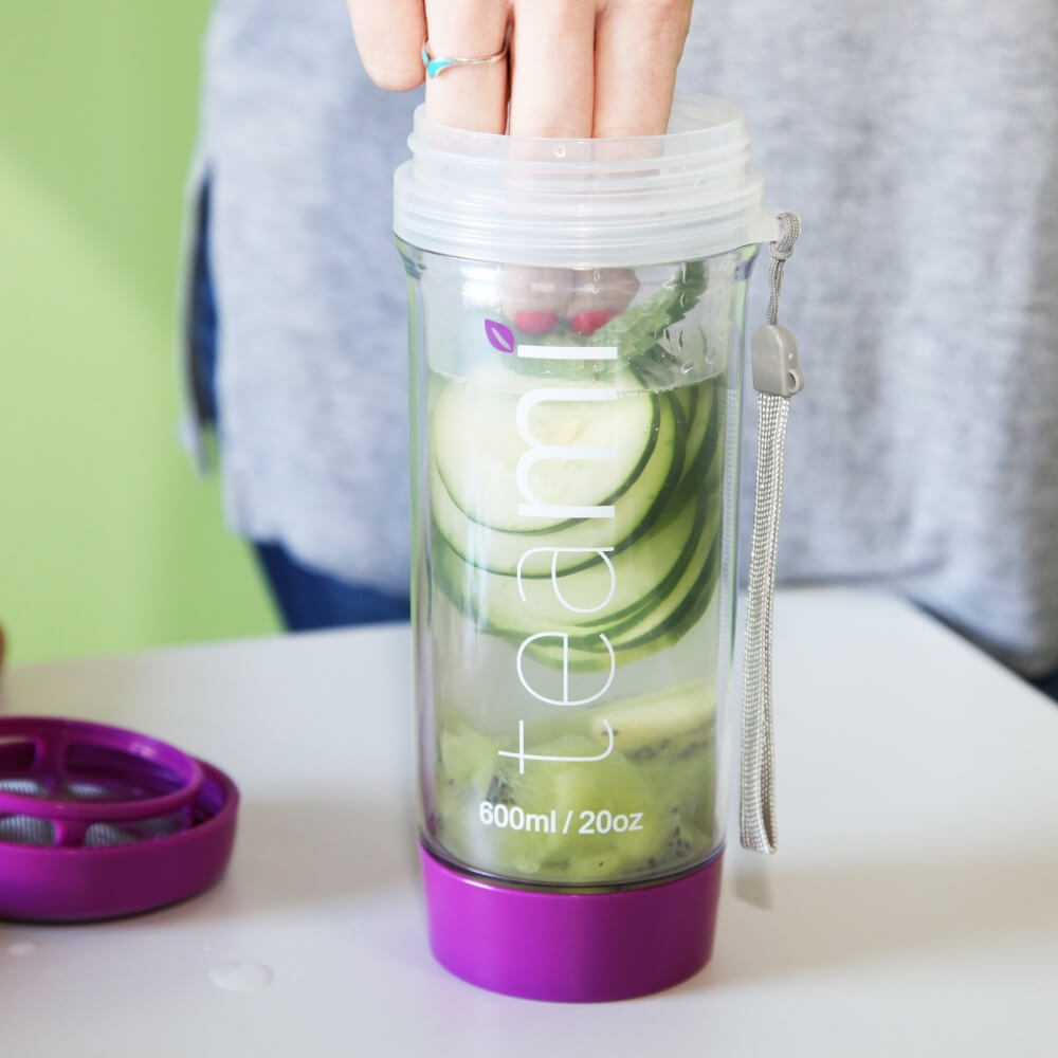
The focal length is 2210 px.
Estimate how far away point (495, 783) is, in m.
0.517
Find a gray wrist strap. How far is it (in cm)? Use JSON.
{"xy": [762, 551], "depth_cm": 53.2}
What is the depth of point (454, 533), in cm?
51.7
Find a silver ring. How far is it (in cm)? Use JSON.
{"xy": [448, 61], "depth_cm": 49.6}
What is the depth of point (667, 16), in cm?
49.0
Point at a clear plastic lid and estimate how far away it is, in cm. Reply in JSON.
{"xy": [584, 193], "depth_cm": 48.2}
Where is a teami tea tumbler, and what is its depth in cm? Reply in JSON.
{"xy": [572, 541], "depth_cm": 49.9}
